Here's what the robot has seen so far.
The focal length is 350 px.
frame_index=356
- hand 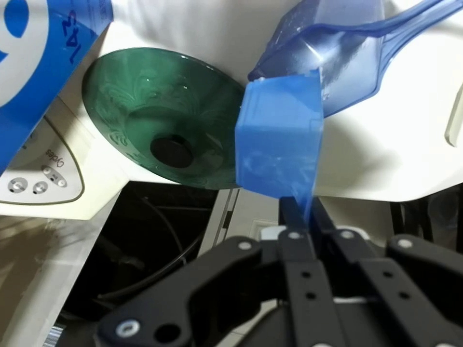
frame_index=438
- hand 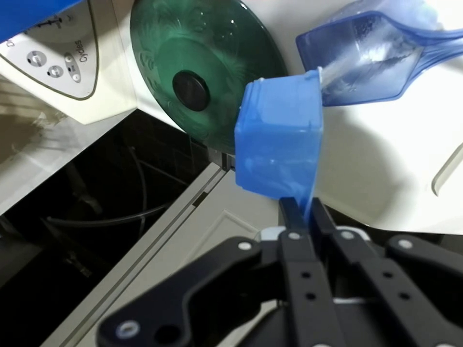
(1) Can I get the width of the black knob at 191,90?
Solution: 5.4 cm
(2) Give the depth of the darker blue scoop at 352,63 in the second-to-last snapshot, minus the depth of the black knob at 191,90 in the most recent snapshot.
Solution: -20.5 cm
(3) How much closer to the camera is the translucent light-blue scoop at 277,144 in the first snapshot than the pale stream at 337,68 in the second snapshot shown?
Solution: 10.9 cm
